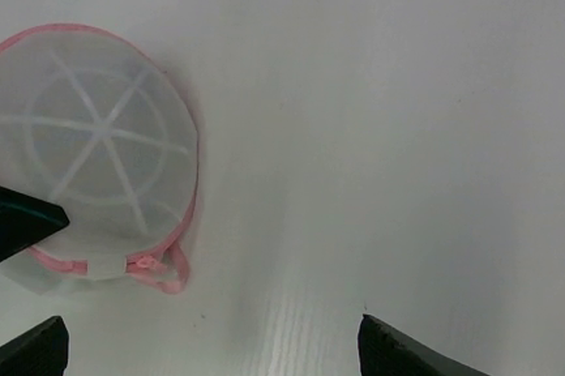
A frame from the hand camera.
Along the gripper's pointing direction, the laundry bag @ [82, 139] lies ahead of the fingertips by 16.7 centimetres.
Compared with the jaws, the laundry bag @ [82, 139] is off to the left.
